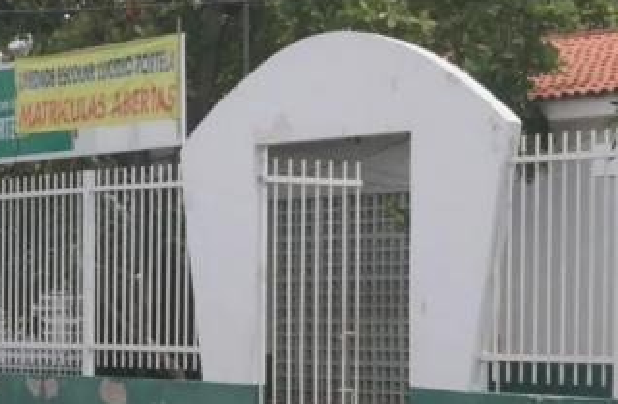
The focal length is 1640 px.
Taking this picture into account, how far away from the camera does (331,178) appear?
13.4 m

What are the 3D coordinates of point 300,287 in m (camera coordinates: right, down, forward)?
(-0.07, 0.71, 13.79)

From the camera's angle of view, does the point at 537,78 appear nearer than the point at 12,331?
No

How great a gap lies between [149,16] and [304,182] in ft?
28.0

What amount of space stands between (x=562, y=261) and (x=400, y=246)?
350 inches

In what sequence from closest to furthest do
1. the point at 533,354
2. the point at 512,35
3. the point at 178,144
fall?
the point at 533,354 → the point at 178,144 → the point at 512,35

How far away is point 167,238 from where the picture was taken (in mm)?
13770

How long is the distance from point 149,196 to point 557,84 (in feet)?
24.5

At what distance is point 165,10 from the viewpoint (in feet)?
70.3

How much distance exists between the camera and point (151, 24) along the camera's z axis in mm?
21277

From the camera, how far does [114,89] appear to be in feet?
49.5

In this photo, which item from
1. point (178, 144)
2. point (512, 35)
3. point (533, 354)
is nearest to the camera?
point (533, 354)

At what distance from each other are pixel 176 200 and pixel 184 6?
8.33m

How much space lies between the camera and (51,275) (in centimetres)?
1463

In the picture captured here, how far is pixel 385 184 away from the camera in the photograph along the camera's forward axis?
18.9 m

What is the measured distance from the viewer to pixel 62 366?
1464 centimetres

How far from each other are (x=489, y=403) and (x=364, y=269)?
8.83 meters

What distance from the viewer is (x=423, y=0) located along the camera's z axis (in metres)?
21.7

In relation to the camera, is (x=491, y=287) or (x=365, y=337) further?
(x=365, y=337)

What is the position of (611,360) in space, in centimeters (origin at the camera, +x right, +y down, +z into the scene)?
(194, 102, 1064)

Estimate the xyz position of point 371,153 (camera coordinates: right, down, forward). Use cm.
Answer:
(70, -54, 1845)

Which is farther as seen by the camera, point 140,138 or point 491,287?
point 140,138

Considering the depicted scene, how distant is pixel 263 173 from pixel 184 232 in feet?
3.37
